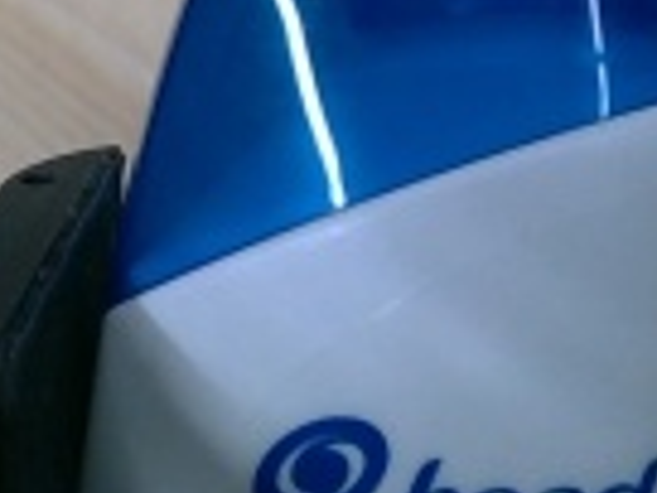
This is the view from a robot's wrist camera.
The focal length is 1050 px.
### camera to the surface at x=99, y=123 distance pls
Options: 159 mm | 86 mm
159 mm

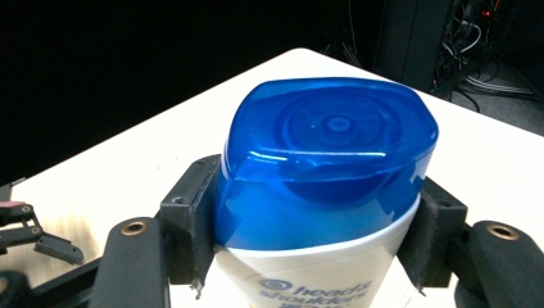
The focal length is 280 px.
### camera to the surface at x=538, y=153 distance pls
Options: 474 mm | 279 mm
279 mm

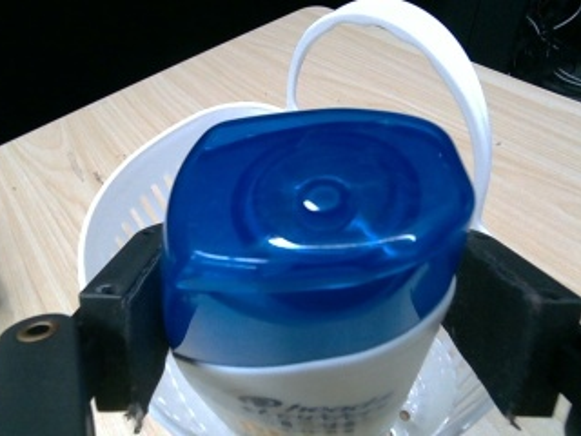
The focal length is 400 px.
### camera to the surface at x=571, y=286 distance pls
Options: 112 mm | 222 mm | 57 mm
222 mm

